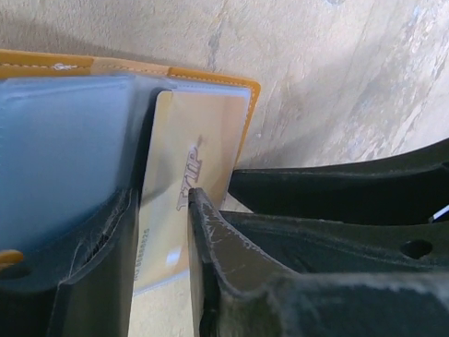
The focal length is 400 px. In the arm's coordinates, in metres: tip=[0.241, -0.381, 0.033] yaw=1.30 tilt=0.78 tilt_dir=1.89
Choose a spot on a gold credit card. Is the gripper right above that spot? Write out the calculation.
Gold credit card: pixel (198, 119)
Where the gripper would land: (156, 192)
Gap right in the picture ≈ 0.023 m
Gap up in the picture ≈ 0.023 m
Picture right, in the arm's axes = (cos(yaw), sin(yaw)) = (cos(1.30), sin(1.30)) = (0.267, 0.964)
Picture up, in the arm's axes = (-sin(yaw), cos(yaw)) = (-0.964, 0.267)
Move = gap right × picture right + gap up × picture up = 0.023 × (0.267, 0.964) + 0.023 × (-0.964, 0.267) = (-0.016, 0.028) m
New position = tip + move = (0.241, -0.381) + (-0.016, 0.028) = (0.225, -0.353) m
Distance to move = √((-0.016)² + 0.028²) = 0.032 m
Lined up (within 0.02 m)? 0.032 ≥ 0.02, so no
